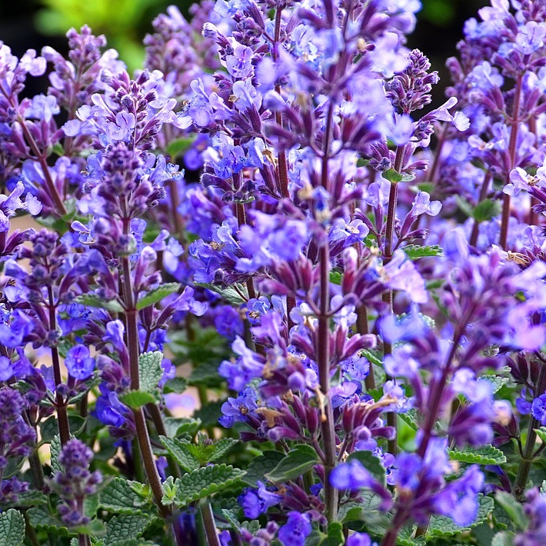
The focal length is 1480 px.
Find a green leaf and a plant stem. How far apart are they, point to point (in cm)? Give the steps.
Green leaf: at (205, 483), depth ≈ 48.9 cm
Plant stem: at (391, 292), depth ≈ 55.4 cm
Offset across the image ≈ 9.3 cm
Depth offset = 55.4 - 48.9 = 6.5 cm
Distance = sqrt(offset across the image^2 + depth offset^2) = sqrt(9.3^2 + 6.5^2) = 11.3 cm
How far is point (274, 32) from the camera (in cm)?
50.5
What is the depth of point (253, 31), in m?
0.501
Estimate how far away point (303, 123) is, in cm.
44.8
